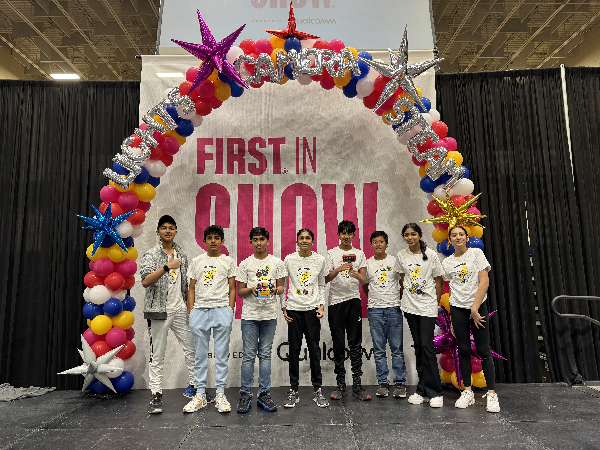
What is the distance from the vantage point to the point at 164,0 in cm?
476

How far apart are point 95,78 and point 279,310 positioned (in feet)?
24.9

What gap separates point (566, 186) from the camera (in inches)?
183

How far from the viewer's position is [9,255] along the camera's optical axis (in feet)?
14.8

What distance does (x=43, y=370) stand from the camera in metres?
4.33

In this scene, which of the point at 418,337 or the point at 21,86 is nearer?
the point at 418,337

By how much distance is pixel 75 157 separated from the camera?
15.4 ft

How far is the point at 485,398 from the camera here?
3533mm

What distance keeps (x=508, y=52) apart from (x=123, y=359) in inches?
332

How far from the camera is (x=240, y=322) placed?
4.28m

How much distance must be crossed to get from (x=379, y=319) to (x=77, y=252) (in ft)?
11.2

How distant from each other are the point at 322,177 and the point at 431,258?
161 cm

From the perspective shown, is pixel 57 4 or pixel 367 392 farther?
pixel 57 4

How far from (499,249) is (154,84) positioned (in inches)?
174

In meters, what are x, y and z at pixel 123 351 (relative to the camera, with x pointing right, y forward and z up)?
(-1.68, 3.76, -1.20)

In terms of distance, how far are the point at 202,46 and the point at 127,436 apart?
3.16 metres

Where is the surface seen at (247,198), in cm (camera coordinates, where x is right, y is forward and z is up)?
(-61, 455, 30)

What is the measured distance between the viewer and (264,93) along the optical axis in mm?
4668

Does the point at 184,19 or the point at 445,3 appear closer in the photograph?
the point at 184,19

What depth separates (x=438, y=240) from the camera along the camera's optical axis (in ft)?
13.0

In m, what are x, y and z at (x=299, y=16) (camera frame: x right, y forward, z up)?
(0.00, 4.77, 2.50)

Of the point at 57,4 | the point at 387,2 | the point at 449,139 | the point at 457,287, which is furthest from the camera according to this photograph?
the point at 57,4

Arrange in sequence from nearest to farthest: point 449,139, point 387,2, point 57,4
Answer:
1. point 449,139
2. point 387,2
3. point 57,4
